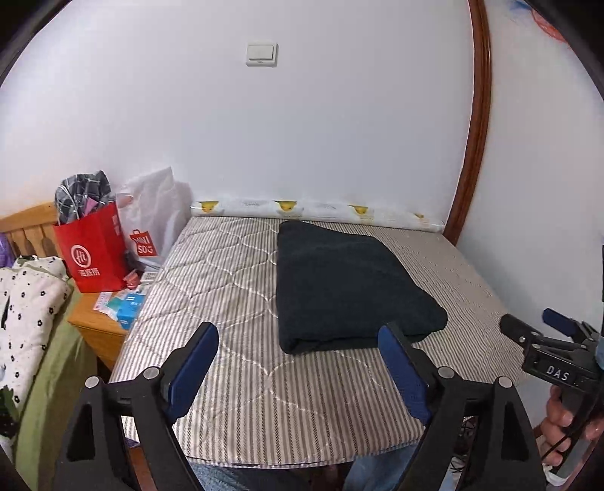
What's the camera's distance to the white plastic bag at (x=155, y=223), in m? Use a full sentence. The camera sees the white plastic bag at (x=155, y=223) at a depth of 0.580 metres.
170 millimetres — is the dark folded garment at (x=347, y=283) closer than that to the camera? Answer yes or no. No
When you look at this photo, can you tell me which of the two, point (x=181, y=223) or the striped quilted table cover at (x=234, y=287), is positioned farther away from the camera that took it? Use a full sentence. Of point (x=181, y=223) and the striped quilted table cover at (x=234, y=287), the more distant from the viewpoint is point (x=181, y=223).
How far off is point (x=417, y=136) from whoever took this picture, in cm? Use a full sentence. The distance between the lens and point (x=417, y=136) is 64.8 centimetres.
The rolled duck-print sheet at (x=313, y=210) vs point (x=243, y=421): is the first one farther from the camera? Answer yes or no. Yes
